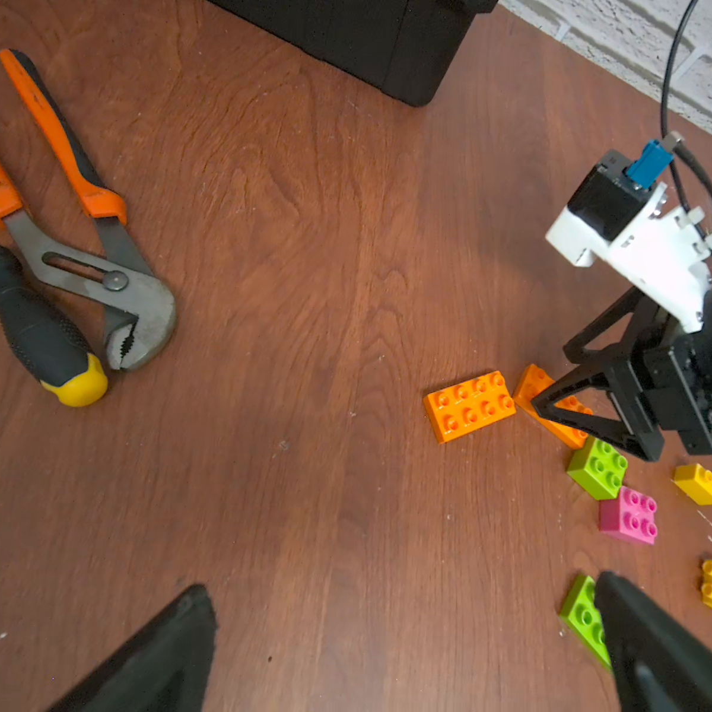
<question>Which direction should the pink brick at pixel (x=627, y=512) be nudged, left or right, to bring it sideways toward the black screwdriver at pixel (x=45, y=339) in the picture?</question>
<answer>left</answer>
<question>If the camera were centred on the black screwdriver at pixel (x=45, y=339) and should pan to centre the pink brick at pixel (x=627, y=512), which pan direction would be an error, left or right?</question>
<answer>left</answer>
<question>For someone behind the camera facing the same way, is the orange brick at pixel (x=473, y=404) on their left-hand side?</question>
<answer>no</answer>
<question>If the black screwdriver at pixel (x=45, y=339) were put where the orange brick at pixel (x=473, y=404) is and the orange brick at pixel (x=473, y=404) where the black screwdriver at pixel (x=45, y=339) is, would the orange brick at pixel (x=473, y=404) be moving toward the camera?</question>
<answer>yes</answer>
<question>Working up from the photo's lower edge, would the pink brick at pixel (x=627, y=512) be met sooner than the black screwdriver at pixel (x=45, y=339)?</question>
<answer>yes</answer>
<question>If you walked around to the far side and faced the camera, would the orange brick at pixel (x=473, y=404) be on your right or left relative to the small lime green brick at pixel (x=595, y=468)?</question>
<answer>right</answer>
